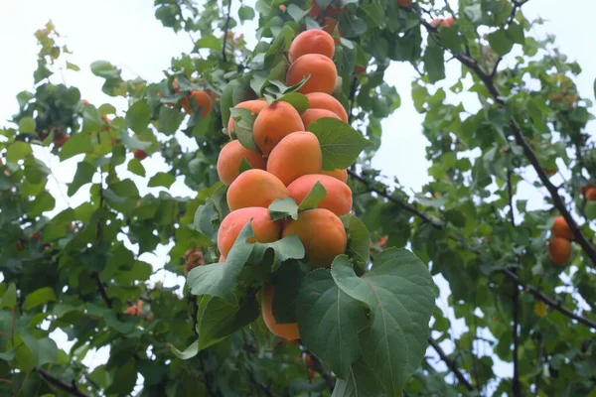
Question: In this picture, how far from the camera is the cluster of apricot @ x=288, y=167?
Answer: Roughly 70.5 cm

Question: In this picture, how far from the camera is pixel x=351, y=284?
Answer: Roughly 59.7 cm

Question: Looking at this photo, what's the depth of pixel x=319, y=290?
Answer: Roughly 61.2 cm

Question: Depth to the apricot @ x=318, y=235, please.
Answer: Roughly 64.1 cm

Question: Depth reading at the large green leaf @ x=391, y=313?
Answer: Roughly 58.7 cm

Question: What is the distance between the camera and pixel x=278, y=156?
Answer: Roughly 70.9 cm

